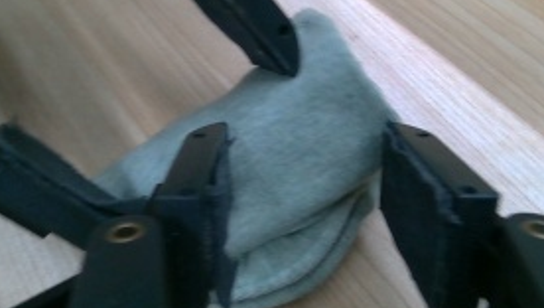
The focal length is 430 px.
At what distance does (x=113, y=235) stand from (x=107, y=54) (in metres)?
0.107

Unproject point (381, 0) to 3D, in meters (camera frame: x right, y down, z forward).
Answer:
(0.039, -0.055, 0.151)

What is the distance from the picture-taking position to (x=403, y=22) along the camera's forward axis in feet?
0.482

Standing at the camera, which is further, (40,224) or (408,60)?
(408,60)

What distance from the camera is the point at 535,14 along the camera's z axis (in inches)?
5.66

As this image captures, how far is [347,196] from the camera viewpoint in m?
0.098

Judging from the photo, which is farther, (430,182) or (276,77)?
(276,77)

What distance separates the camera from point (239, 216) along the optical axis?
0.092 m

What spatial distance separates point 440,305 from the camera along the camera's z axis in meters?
0.072

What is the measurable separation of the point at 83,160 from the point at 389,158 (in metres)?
0.099

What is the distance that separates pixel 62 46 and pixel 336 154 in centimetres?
11.7

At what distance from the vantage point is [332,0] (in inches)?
6.00

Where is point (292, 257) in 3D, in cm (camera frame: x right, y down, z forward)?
(0.5, 2.3, 9.7)

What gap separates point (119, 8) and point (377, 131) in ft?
0.381

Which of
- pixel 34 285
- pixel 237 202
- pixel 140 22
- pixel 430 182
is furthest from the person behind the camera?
pixel 140 22

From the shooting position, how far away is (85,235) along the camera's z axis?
8.9cm

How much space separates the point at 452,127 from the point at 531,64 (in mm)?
36

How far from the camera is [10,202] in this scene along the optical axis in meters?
0.083

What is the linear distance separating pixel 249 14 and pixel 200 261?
0.056 metres

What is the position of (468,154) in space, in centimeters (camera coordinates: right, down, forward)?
(5.9, 0.0, 12.9)

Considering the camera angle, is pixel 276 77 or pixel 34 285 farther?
pixel 34 285

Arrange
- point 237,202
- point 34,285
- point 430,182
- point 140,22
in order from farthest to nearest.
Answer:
point 140,22 → point 34,285 → point 237,202 → point 430,182

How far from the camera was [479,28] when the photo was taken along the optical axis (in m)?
0.144
